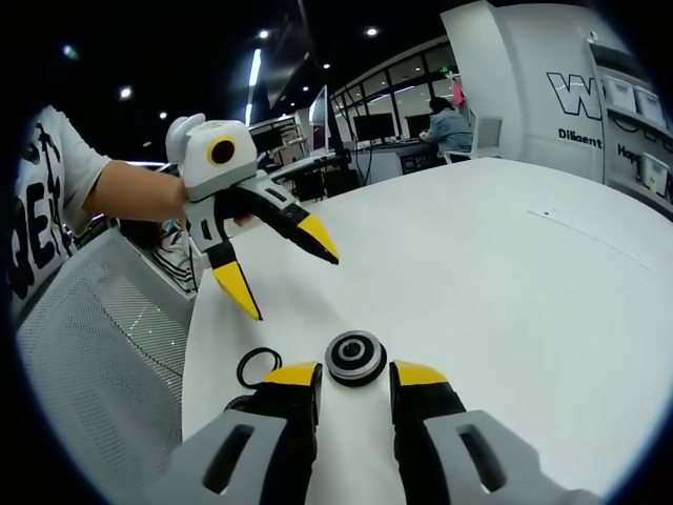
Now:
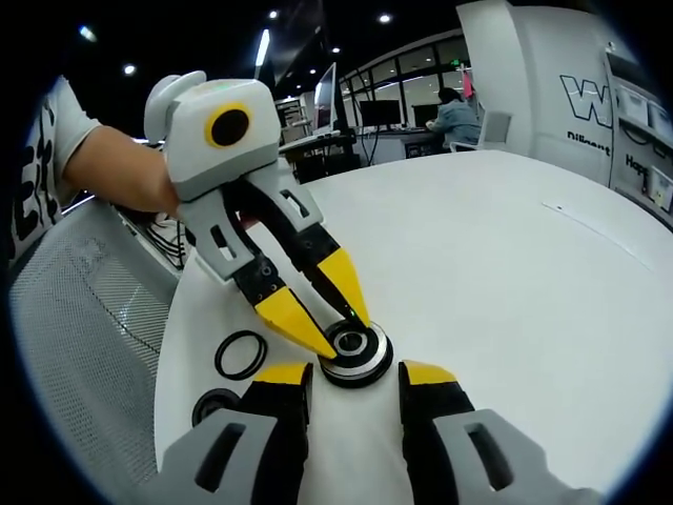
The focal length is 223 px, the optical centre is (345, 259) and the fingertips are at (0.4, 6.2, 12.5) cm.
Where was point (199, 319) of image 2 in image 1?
[218, 337]
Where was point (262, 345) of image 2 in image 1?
[277, 359]
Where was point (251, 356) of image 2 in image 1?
[269, 368]
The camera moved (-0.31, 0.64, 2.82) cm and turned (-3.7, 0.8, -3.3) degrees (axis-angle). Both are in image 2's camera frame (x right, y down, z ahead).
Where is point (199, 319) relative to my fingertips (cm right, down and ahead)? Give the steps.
In image 1: (218, 337)
Lens distortion: too large to triangulate
Depth by eye ~ 18.1 cm
Right of the camera ~ -14.6 cm
Down from the camera ~ 6.0 cm
Offset = (right, down, depth) - fingertips = (-14.6, 6.0, 18.1) - (0.4, 6.2, 12.5) = (-15.0, -0.2, 5.6) cm
Would the fingertips close on that exact spot? no
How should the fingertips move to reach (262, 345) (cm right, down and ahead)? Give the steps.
In image 1: (277, 359)
Lens distortion: small
Without the rotation = (277, 359) rotated by (3.7, -0.8, 3.3) degrees = (270, 339)
Disparity in x = 270 - 262 = 8 px, too small to triangulate
Depth by eye ~ 14.8 cm
Right of the camera ~ -6.2 cm
Down from the camera ~ 6.4 cm
Offset = (right, down, depth) - fingertips = (-6.2, 6.4, 14.8) - (0.4, 6.2, 12.5) = (-6.6, 0.2, 2.3) cm
Would the fingertips close on that exact spot? no
